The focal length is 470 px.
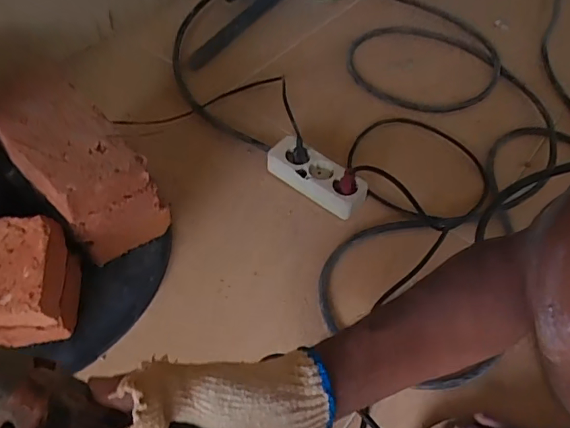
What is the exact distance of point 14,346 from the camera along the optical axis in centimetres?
53.5

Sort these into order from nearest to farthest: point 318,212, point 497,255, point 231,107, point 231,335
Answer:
point 497,255
point 231,335
point 318,212
point 231,107

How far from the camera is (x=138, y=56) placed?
85.0 cm

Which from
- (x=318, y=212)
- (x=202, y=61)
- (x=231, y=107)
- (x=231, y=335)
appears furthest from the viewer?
(x=202, y=61)

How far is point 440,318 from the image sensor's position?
14.07 inches

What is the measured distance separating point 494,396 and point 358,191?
32.9 cm

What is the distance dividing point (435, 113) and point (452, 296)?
0.55 meters

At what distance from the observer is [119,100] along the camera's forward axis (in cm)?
90.5

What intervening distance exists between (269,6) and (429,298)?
2.941ft

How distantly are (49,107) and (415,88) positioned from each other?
0.67 metres

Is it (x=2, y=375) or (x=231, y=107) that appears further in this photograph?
(x=231, y=107)

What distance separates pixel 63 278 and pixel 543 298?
0.49 metres

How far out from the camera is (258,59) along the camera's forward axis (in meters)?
1.09

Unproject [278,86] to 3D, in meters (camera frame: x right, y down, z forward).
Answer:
(-0.009, -0.225, 0.848)

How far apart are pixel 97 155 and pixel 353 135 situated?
1.671 feet

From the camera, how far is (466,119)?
86.7 centimetres

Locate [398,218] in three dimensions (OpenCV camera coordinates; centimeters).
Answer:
(17.2, 0.8, 70.5)

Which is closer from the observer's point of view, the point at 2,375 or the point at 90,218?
the point at 2,375

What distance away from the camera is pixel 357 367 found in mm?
321

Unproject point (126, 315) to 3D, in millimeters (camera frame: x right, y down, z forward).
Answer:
(-195, 126, 597)

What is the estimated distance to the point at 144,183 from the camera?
1.793 ft

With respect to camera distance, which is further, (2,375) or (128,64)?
(128,64)

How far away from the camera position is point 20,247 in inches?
19.14
